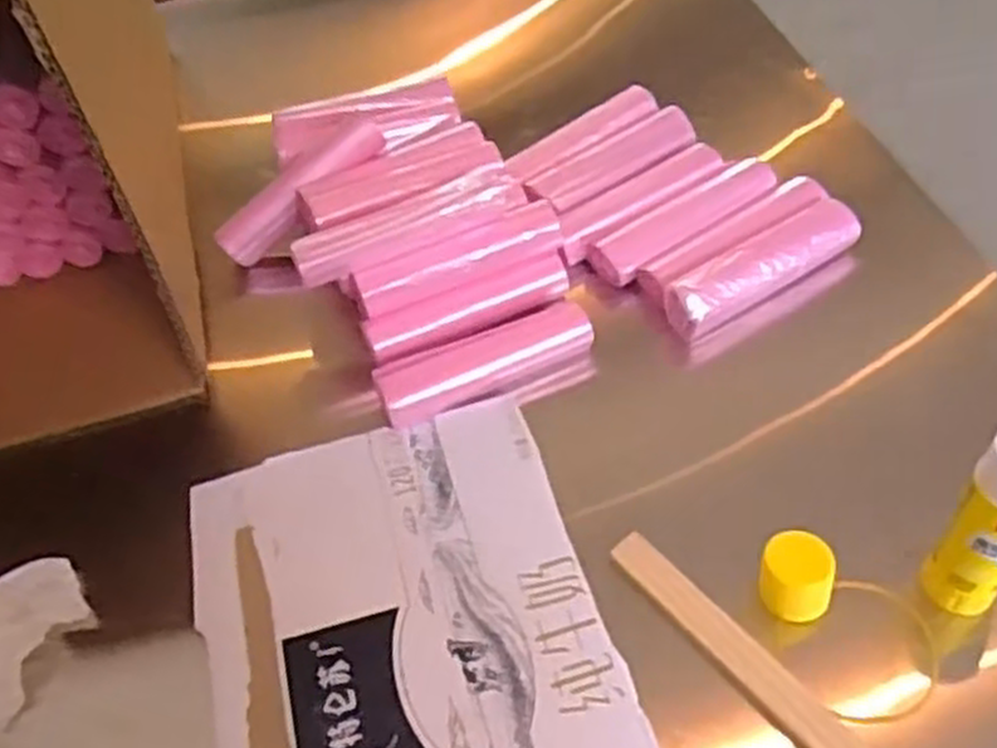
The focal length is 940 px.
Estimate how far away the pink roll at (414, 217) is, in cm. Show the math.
Edges: (297, 268), (517, 181)
Physical size: about 13.1 cm
Size in the image = sqrt((517 - 297)^2 + (268 - 181)^2) = 237 px
Distance = focal length * physical size / size in the image = 940 * 13.1 / 237 = 52.0 cm
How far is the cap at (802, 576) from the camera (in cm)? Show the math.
Edges: (797, 529), (797, 624)
Physical size: about 4.1 cm
Size in the image = 624 - 529 = 95 px
Distance = focal length * physical size / size in the image = 940 * 4.1 / 95 = 40.6 cm
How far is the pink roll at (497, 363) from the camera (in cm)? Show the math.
Edges: (382, 404), (590, 321)
Physical size: about 12.1 cm
Size in the image = sqrt((590 - 382)^2 + (404 - 321)^2) = 224 px
Distance = focal length * physical size / size in the image = 940 * 12.1 / 224 = 50.8 cm
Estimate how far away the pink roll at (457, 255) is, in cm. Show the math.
Edges: (358, 298), (559, 221)
Physical size: about 12.0 cm
Size in the image = sqrt((559 - 358)^2 + (298 - 221)^2) = 215 px
Distance = focal length * physical size / size in the image = 940 * 12.0 / 215 = 52.5 cm
